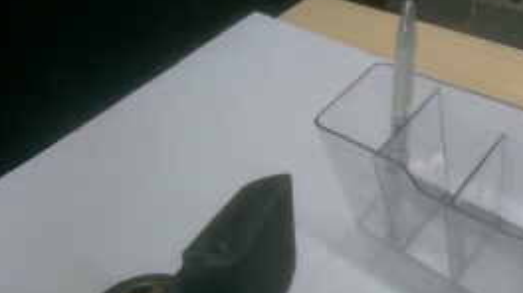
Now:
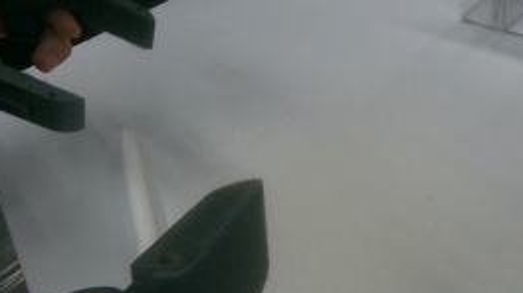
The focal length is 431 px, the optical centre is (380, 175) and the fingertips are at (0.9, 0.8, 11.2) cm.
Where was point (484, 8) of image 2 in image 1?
[377, 218]
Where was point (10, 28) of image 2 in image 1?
out of view
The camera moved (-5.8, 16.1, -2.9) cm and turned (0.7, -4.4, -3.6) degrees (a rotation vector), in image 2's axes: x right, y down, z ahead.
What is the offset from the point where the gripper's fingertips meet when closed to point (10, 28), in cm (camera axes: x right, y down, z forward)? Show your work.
Same point in image 1: out of view, so can't triangulate
Depth ≈ 23.4 cm
Right of the camera ≈ -20.3 cm
Down from the camera ≈ -8.1 cm
From the fingertips = (right, down, depth) - fingertips = (-20.3, -8.1, 23.4) - (0.9, 0.8, 11.2) = (-21.2, -8.9, 12.2) cm
Would closing now pinch that exact spot? no
